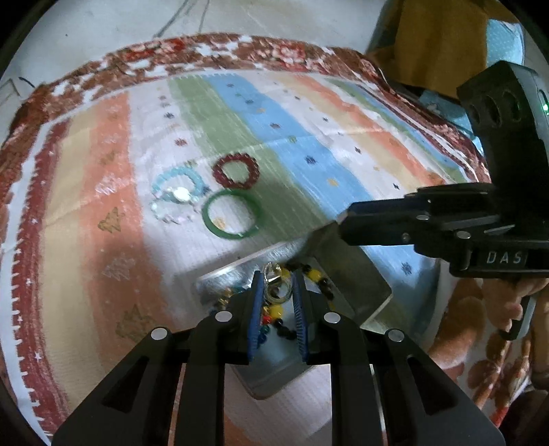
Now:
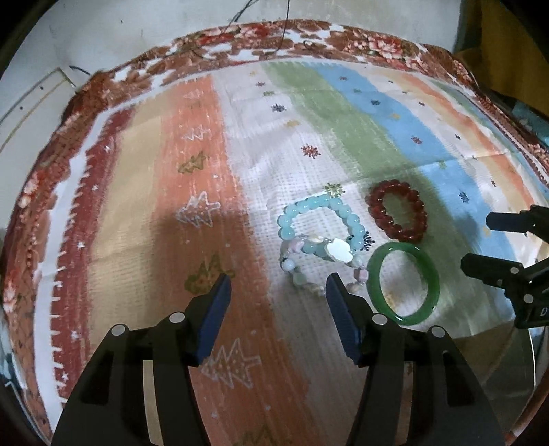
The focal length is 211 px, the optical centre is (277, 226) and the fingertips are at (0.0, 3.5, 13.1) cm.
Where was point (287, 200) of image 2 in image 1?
[159, 173]
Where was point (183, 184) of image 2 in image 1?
[101, 171]
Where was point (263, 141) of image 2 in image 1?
[151, 139]
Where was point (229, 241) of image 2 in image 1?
[123, 199]
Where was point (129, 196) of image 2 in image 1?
[67, 183]
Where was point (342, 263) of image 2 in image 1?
[187, 203]
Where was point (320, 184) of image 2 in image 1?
[182, 161]
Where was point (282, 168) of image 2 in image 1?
[159, 155]
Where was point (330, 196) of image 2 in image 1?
[187, 167]
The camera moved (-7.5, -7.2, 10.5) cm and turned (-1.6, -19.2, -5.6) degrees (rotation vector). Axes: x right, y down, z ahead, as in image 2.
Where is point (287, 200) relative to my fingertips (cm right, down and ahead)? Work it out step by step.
Match in image 1: (159, 173)
Lens distortion: too large to triangulate
Depth ~ 19.3 cm
Right of the camera = (x - centre x) * depth / focal length = (287 - 277) * 19.3 / 211 = 0.9 cm
Down from the camera = (y - centre y) * depth / focal length = (200 - 226) * 19.3 / 211 = -2.4 cm
Offset = (right, down, depth) - fingertips = (0.9, -2.4, 19.3) - (0.0, 3.5, 13.1) = (0.9, -5.9, 6.2) cm
Between the fingers? no
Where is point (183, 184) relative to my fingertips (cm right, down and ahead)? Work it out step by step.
Match in image 1: (101, 171)
Lens distortion: too large to triangulate
Depth ~ 20.5 cm
Right of the camera ~ -10.0 cm
Down from the camera ~ -4.5 cm
Offset = (right, down, depth) - fingertips = (-10.0, -4.5, 20.5) - (0.0, 3.5, 13.1) = (-10.0, -8.0, 7.4) cm
Between the fingers? no
